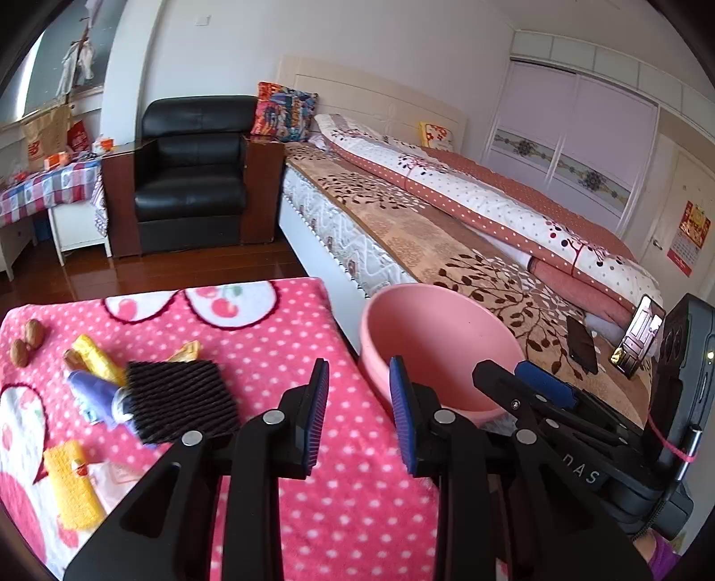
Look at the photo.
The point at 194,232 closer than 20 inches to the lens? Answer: no
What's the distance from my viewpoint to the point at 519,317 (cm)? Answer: 42.8 centimeters from the camera.
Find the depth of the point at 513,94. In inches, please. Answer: Looks like 80.4 inches.
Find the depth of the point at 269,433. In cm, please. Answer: The depth is 7.0 centimeters.
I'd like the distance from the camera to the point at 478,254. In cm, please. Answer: 59.7 centimeters or so.
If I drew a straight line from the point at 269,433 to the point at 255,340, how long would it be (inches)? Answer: That's roughly 9.2 inches.
